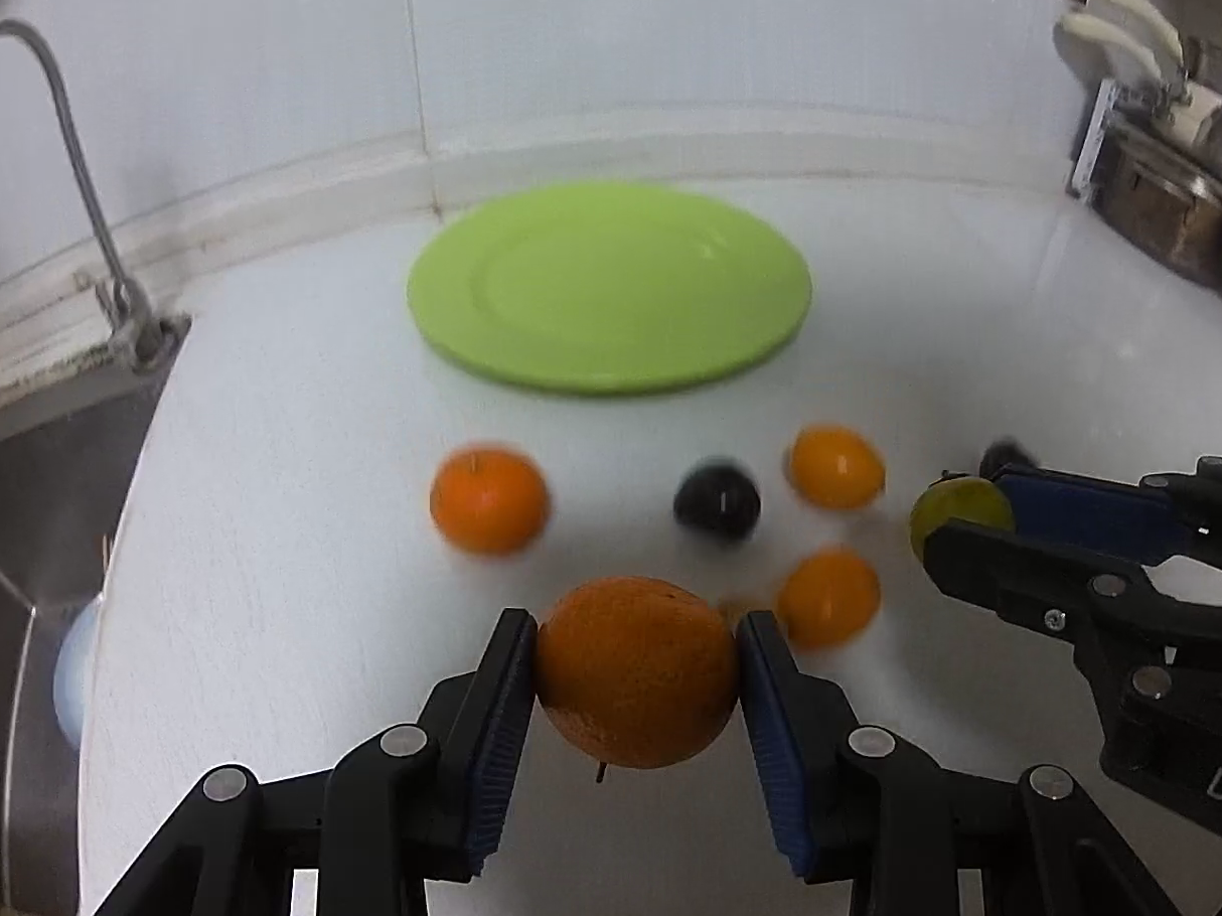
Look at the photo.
Would a robot that picked up the green plate at column 606, row 287 and carried it to the brown round fruit at column 634, row 655 need to move it farther from the camera or closer to the camera? Format: JSON

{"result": "closer"}

Is the brown round fruit at column 634, row 655 found to the left or right of the tap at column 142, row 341 in this wrist-cam image? Format: JSON

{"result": "right"}

Which horizontal direction does the green plate at column 606, row 287 take toward the tap in this image, right or left? Format: JSON

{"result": "left"}

From the camera's point of view, does the brown round fruit at column 634, row 655 need to move closer or farther to get to the tap? Format: JSON

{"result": "farther"}

To get to the tap, does the brown round fruit at column 634, row 655 need to travel up or down in the frame? Format: JSON

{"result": "up"}

With the gripper camera view in mind, would the brown round fruit at column 634, row 655 be wider than 6 centimeters? Format: JSON

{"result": false}

